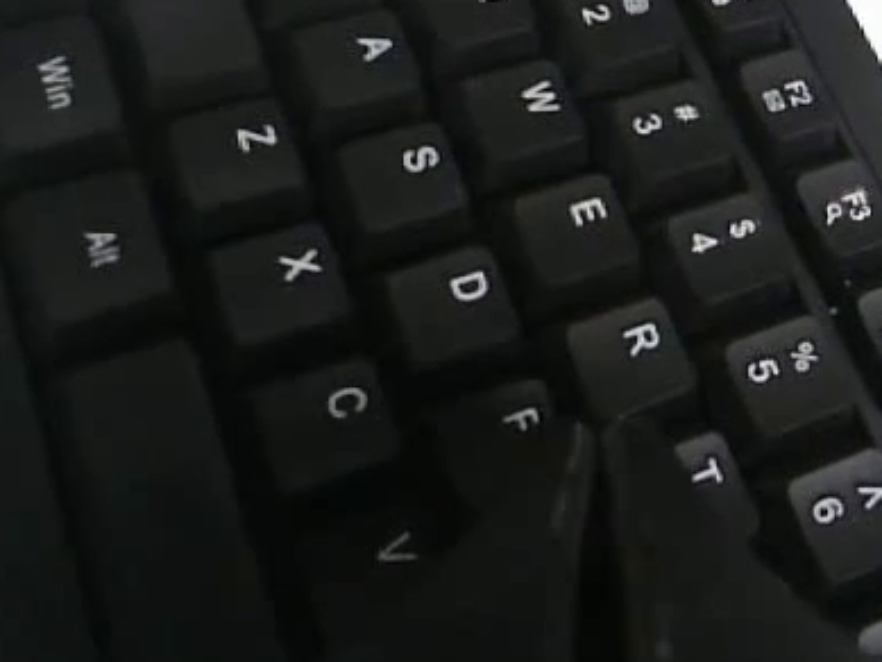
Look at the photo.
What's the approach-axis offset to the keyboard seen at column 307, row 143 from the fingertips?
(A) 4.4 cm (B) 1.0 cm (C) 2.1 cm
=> A
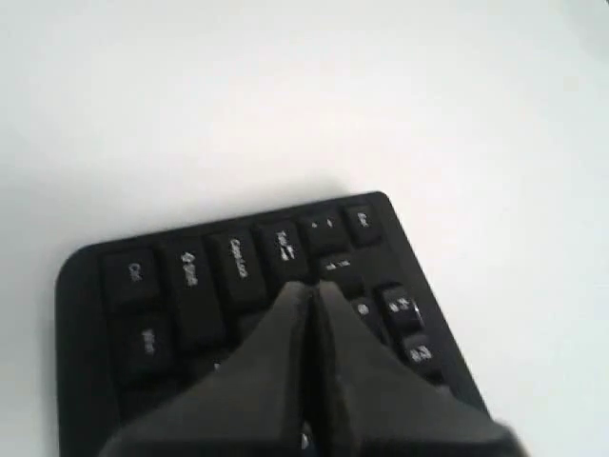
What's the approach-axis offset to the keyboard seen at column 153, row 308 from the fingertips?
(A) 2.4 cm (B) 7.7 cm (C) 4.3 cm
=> C
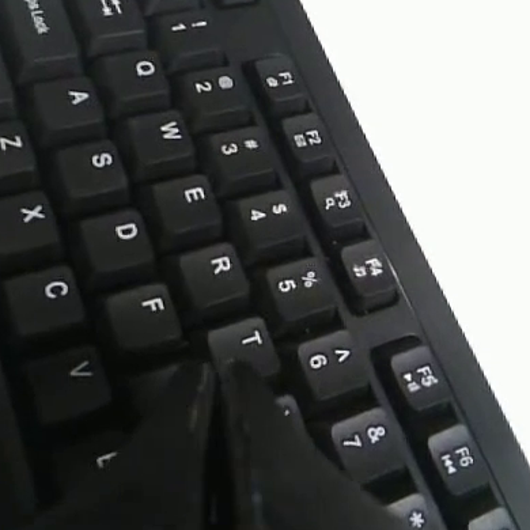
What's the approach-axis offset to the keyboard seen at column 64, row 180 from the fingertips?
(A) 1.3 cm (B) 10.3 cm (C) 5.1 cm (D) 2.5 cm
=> C
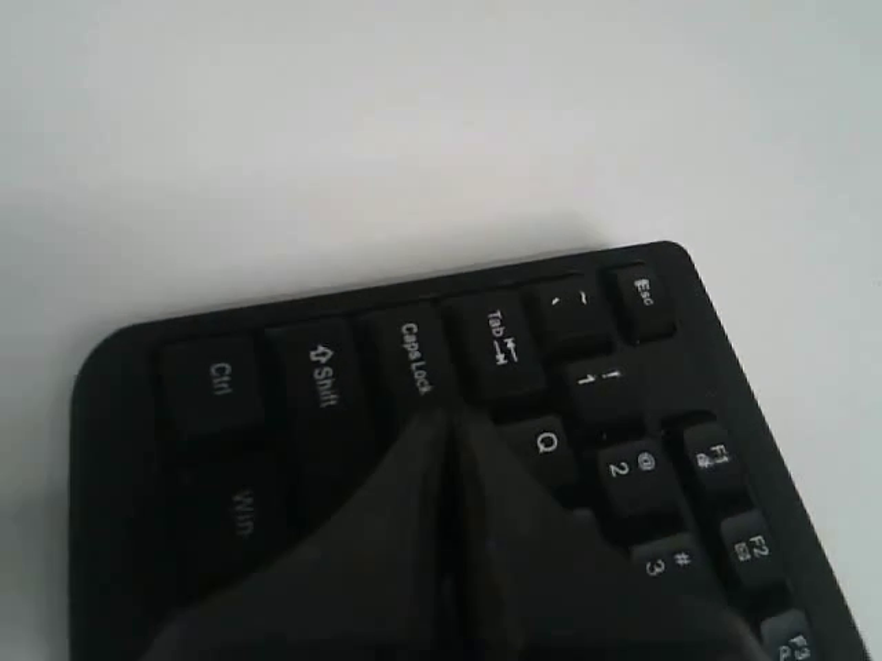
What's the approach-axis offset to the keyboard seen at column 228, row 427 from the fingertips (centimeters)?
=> 0.8 cm
